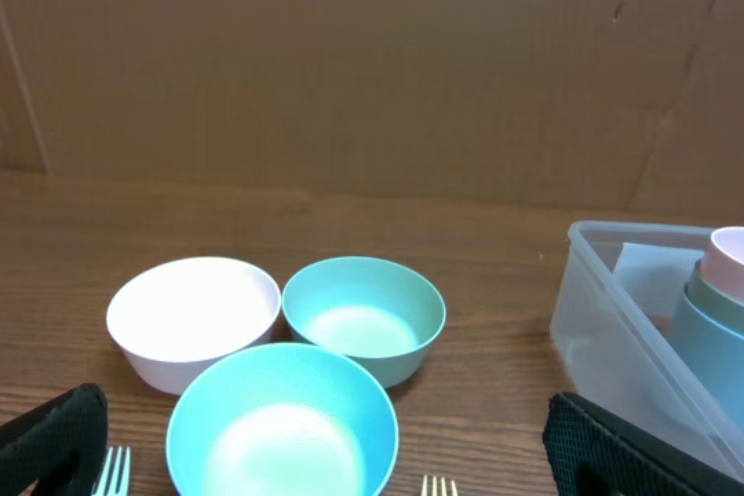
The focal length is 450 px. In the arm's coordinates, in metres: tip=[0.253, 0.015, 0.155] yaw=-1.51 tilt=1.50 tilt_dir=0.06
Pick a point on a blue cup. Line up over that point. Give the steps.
Blue cup: pixel (725, 357)
Going straight down, the gripper lands: below the image
Offset right in the image ≈ 0.236 m
Offset up in the image ≈ 0.128 m
Image right, in the arm's axes = (cos(yaw), sin(yaw)) = (cos(-1.51), sin(-1.51)) = (0.061, -0.998)
Image up, in the arm's axes = (-sin(yaw), cos(yaw)) = (0.998, 0.061)
Move = offset right × image right + offset up × image up = 0.236 × (0.061, -0.998) + 0.128 × (0.998, 0.061) = (0.142, -0.228) m
Target = tip + move = (0.253, 0.015) + (0.142, -0.228) = (0.395, -0.213) m
Length of the move = √(0.142² + (-0.228)²) = 0.269 m
Lined up before moving (within 0.02 m)? 0.269 ≥ 0.02, so no
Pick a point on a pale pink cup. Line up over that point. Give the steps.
Pale pink cup: pixel (735, 266)
Going straight down, the gripper lands: below the image
Offset right in the image ≈ 0.227 m
Offset up in the image ≈ 0.143 m
Image right, in the arm's axes = (cos(yaw), sin(yaw)) = (cos(-1.51), sin(-1.51)) = (0.061, -0.998)
Image up, in the arm's axes = (-sin(yaw), cos(yaw)) = (0.998, 0.061)
Move = offset right × image right + offset up × image up = 0.227 × (0.061, -0.998) + 0.143 × (0.998, 0.061) = (0.157, -0.218) m
Target = tip + move = (0.253, 0.015) + (0.157, -0.218) = (0.410, -0.203) m
Length of the move = √(0.157² + (-0.218)²) = 0.269 m
Lined up before moving (within 0.02 m)? 0.269 ≥ 0.02, so no
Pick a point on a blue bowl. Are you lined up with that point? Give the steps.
Blue bowl: pixel (281, 431)
Going straight down, the gripper lands: below the image
Offset right in the image ≈ -0.021 m
Offset up in the image ≈ 0.117 m
Image right, in the arm's axes = (cos(yaw), sin(yaw)) = (cos(-1.51), sin(-1.51)) = (0.061, -0.998)
Image up, in the arm's axes = (-sin(yaw), cos(yaw)) = (0.998, 0.061)
Move = offset right × image right + offset up × image up = -0.021 × (0.061, -0.998) + 0.117 × (0.998, 0.061) = (0.115, 0.028) m
Target = tip + move = (0.253, 0.015) + (0.115, 0.028) = (0.368, 0.043) m
Length of the move = √(0.115² + 0.028²) = 0.118 m
Lined up (within 0.02 m)? 0.118 ≥ 0.02, so no
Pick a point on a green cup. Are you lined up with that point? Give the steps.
Green cup: pixel (364, 307)
Going straight down, the gripper lands: below the image
Offset right in the image ≈ 0.038 m
Offset up in the image ≈ 0.244 m
Image right, in the arm's axes = (cos(yaw), sin(yaw)) = (cos(-1.51), sin(-1.51)) = (0.061, -0.998)
Image up, in the arm's axes = (-sin(yaw), cos(yaw)) = (0.998, 0.061)
Move = offset right × image right + offset up × image up = 0.038 × (0.061, -0.998) + 0.244 × (0.998, 0.061) = (0.246, -0.023) m
Target = tip + move = (0.253, 0.015) + (0.246, -0.023) = (0.499, -0.008) m
Length of the move = √(0.246² + (-0.023)²) = 0.247 m
Lined up (within 0.02 m)? 0.247 ≥ 0.02, so no
